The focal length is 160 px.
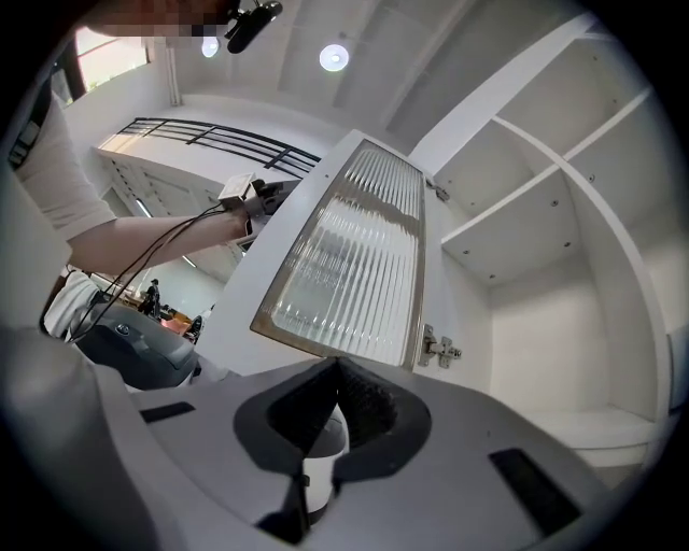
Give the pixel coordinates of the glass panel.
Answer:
[350, 253]

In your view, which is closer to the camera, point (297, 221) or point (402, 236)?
point (297, 221)

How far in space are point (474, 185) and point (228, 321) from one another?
2.358 ft

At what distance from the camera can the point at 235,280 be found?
0.532ft

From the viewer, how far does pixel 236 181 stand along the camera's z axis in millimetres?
258

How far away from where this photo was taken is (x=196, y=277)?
5.958ft

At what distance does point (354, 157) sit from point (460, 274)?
0.365m

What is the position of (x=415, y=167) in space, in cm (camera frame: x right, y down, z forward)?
(22.8, -34.3, 43.2)

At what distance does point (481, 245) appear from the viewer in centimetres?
27.3

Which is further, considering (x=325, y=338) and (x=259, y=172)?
(x=259, y=172)

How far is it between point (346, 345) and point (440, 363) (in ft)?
0.543

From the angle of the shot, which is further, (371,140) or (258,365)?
(371,140)

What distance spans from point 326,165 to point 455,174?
1.432 feet

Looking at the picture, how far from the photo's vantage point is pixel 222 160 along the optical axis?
1461 millimetres

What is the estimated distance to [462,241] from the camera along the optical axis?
286mm

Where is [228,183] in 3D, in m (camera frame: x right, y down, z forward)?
(-0.228, -0.186, 0.261)

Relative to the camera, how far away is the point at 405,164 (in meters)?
0.418

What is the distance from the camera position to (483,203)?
45.2 cm
